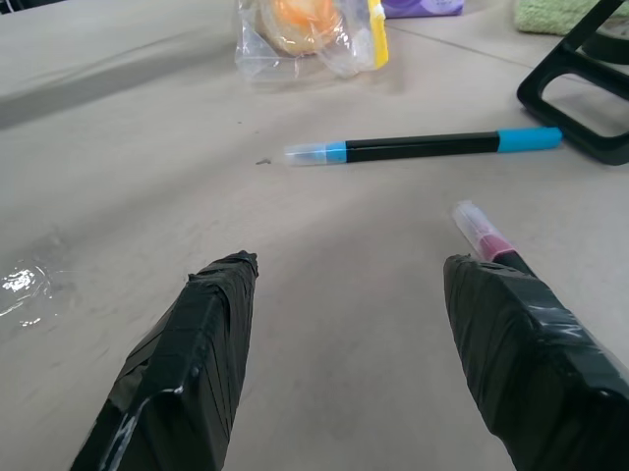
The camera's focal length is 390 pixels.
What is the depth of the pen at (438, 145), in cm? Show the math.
Actual size ~ 14.8 cm
Edge pixels: (286, 155), (562, 137)
Apparent size = sqrt((562 - 286)**2 + (155 - 137)**2) = 277 px
Depth = focal length * actual size / apparent size = 390 * 14.8 / 277 = 20.8 cm
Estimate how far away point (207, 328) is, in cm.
6.6
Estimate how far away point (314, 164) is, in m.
0.215
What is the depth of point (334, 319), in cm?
14.2
